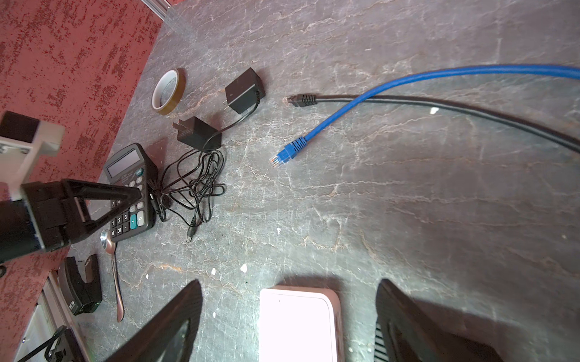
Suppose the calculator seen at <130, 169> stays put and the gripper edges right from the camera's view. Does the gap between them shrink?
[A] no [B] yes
[A]
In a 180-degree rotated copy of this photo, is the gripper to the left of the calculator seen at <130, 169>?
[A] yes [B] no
[A]
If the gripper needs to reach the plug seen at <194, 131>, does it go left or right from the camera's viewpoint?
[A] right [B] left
[B]
